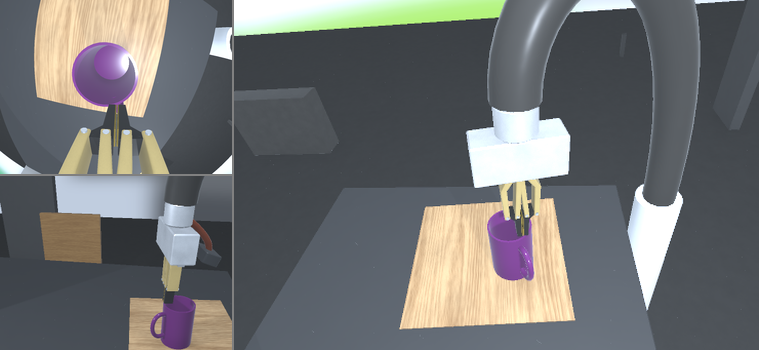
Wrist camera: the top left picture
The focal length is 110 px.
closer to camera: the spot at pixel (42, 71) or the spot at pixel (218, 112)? spot at pixel (42, 71)
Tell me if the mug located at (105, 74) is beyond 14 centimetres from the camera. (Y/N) Y
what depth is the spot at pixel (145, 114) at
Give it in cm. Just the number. 26.0
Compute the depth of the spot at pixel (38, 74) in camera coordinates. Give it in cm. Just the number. 23.3
